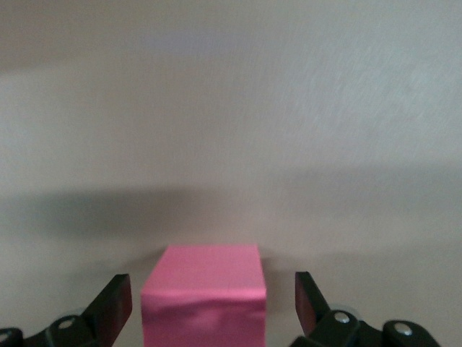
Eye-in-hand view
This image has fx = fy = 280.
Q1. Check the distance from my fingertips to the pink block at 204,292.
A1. That's about 35 mm.

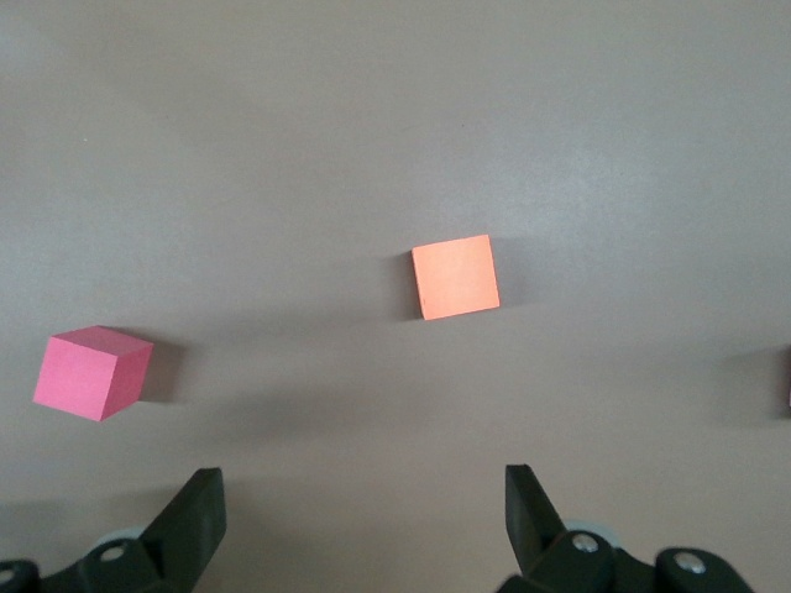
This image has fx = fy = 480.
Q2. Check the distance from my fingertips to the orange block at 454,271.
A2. That's about 240 mm.

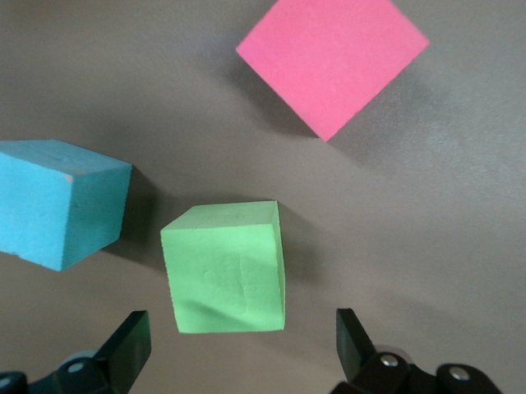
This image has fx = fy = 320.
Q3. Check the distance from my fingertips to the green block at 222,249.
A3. That's about 36 mm.

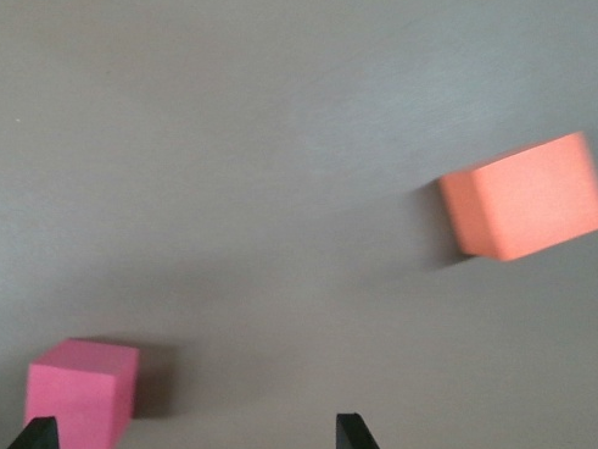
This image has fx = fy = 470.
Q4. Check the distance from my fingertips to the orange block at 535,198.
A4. That's about 243 mm.

